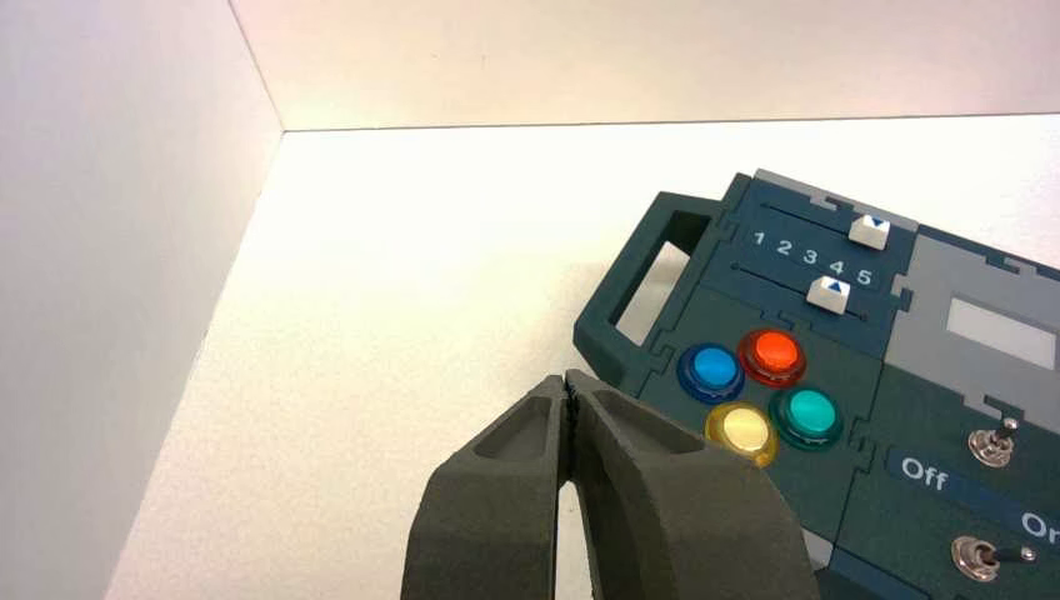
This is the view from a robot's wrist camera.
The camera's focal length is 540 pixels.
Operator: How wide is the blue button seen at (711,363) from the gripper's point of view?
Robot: 2.1 cm
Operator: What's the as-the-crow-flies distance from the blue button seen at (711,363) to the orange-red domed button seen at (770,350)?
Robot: 3.0 cm
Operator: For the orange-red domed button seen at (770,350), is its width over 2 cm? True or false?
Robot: true
